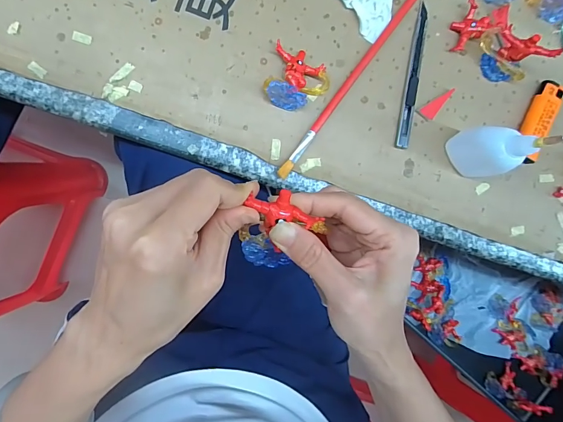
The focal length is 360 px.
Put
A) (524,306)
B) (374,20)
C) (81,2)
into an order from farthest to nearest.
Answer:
(524,306) → (374,20) → (81,2)

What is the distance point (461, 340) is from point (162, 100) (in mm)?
605

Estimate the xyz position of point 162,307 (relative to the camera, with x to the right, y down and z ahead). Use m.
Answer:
(-0.059, 0.047, 0.180)

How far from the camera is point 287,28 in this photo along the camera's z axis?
0.323 meters

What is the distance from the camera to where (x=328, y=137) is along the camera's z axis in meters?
0.339

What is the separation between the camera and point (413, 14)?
0.344 metres

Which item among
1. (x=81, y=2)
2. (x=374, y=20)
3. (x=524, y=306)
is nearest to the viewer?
(x=81, y=2)

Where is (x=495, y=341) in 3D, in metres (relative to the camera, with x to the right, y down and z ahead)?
(0.362, 0.218, 0.674)

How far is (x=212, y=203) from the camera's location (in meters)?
0.178

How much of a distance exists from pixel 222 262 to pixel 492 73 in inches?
12.85

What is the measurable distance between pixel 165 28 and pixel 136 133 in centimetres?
9.7

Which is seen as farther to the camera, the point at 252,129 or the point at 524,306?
the point at 524,306

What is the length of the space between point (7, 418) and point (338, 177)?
0.299 m

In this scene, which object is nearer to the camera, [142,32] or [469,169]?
[142,32]

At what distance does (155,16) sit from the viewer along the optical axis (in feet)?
0.986

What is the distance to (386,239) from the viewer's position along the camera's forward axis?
0.718 feet

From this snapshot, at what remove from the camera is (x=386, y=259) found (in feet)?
0.722

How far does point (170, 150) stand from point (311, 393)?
0.301 m

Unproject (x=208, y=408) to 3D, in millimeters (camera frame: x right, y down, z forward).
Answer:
(-66, 172, 334)

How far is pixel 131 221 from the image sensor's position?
16.6cm

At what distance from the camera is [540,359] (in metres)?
0.678

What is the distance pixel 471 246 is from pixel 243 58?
0.287 meters
